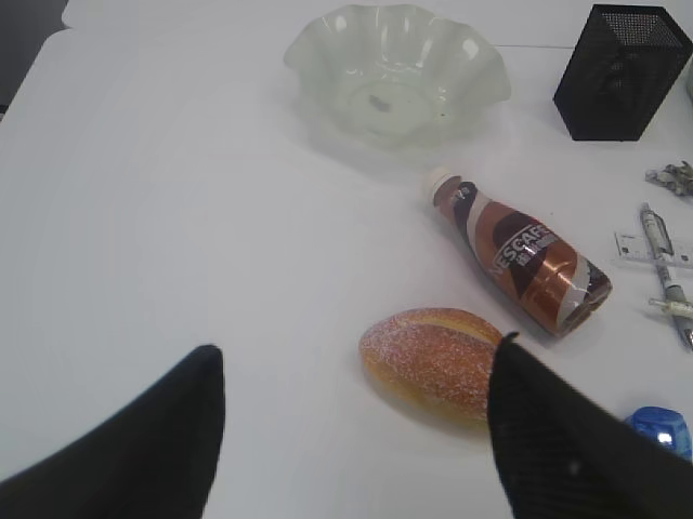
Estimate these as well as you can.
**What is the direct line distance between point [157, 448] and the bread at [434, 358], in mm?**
~249 mm

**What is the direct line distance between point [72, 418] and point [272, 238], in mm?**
~189 mm

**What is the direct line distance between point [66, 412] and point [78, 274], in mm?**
~109 mm

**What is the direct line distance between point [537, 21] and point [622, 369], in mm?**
~478 mm

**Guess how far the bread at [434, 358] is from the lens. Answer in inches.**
~12.4 in

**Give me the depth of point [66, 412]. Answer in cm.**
~34.1 cm

